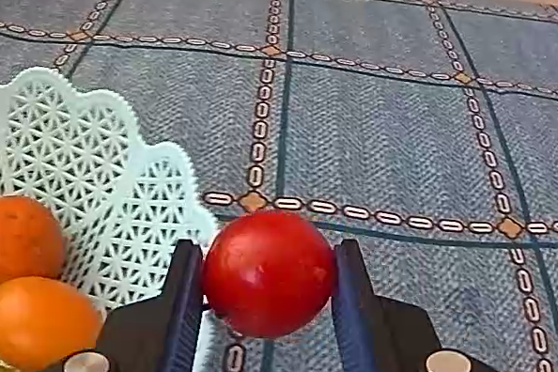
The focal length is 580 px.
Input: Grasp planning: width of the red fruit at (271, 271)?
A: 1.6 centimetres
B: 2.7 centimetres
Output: B
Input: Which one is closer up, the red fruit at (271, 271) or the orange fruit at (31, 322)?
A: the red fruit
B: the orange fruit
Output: A
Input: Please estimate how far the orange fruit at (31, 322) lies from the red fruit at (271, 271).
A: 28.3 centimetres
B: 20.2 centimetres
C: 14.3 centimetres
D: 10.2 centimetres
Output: D
